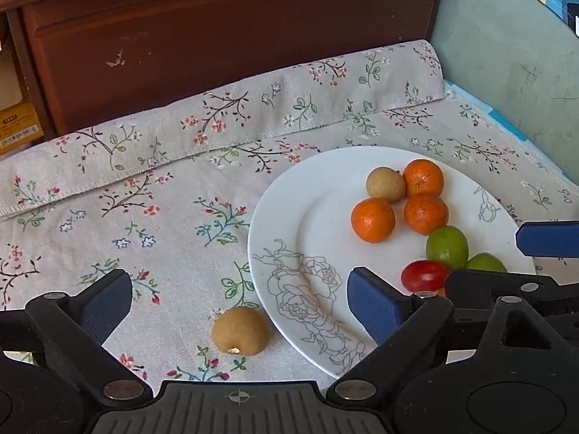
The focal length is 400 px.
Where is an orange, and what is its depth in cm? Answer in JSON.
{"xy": [374, 220], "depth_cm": 24.1}
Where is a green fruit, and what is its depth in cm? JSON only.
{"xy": [447, 247], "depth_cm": 22.1}
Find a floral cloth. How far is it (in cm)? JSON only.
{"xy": [153, 194], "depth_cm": 29.8}
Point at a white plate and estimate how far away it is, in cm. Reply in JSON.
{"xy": [306, 247], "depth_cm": 25.3}
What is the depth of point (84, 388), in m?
0.062
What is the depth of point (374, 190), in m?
0.270
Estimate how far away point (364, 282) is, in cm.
12.8
